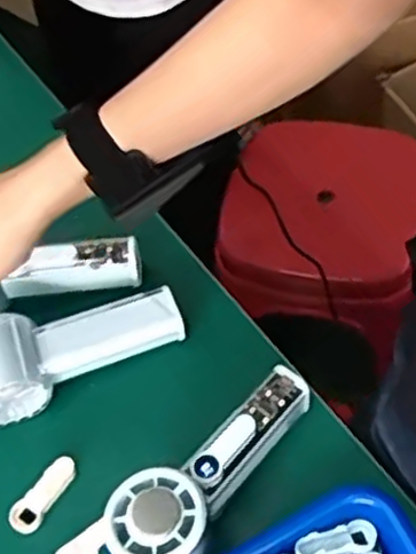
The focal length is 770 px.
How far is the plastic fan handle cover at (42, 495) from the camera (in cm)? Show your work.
Endpoints: (75, 461), (13, 530)
Physical span ≈ 6.0 cm
Apparent span = √((75 − 13)² + (530 − 461)²) = 93 px
Depth = focal length × physical span ÷ apparent span = 770 × 6.0 ÷ 93 = 49.7 cm
